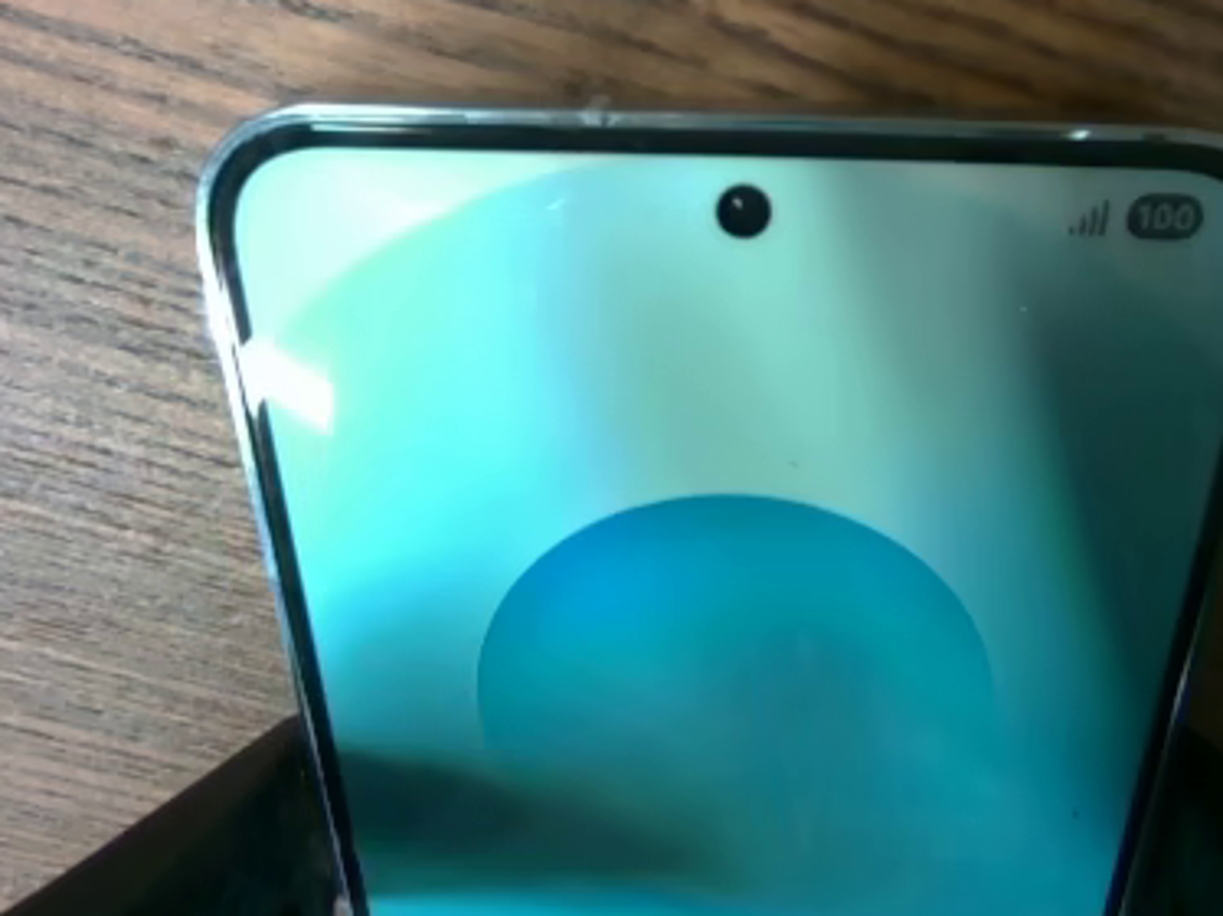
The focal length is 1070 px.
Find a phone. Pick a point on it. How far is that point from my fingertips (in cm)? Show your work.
Where the fingertips would meet: pixel (737, 775), depth ≈ 9.5 cm
Phone: pixel (750, 407), depth ≈ 7.1 cm
Forward = object depth - fingertip depth = 7.1 - 9.5 = -2.4 cm
Right of the fingertips ≈ 0.1 cm
Down from the fingertips ≈ -3.3 cm
Total distance = √(forward² + right² + down²) = √((-2.4)² + 0.1² + (-3.3)²) = 4.1 cm
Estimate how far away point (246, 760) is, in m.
0.082
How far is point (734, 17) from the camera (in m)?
0.069
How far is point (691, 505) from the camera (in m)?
0.073
